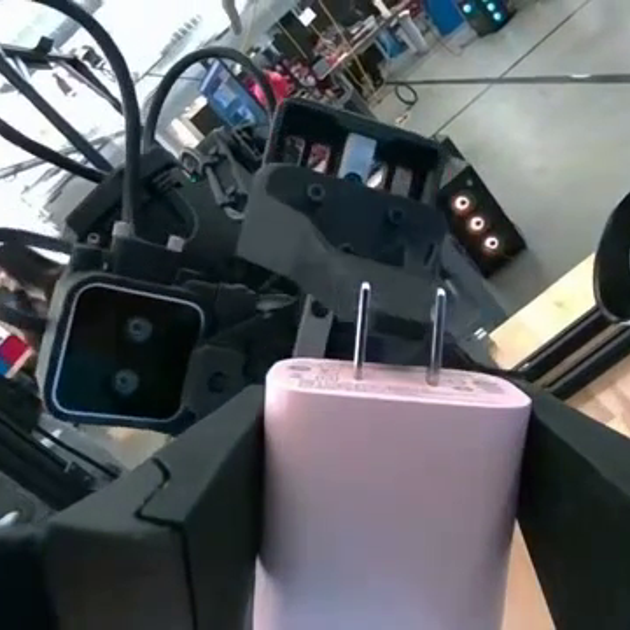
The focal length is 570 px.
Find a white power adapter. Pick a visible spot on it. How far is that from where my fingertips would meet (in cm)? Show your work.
Where the fingertips would meet: at (392, 407), depth: about 10.9 cm
White power adapter: at (396, 440), depth: about 8.4 cm
Forward = object depth - fingertip depth = 8.4 - 10.9 = -2.5 cm
Right of the fingertips: about -0.2 cm
Down from the fingertips: about 0.1 cm
Distance = sqrt(forward^2 + right^2 + down^2) = sqrt((-2.5)^2 + (-0.2)^2 + 0.1^2) = 2.5 cm
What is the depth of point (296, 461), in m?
0.084
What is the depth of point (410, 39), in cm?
593.7
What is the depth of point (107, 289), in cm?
18.5
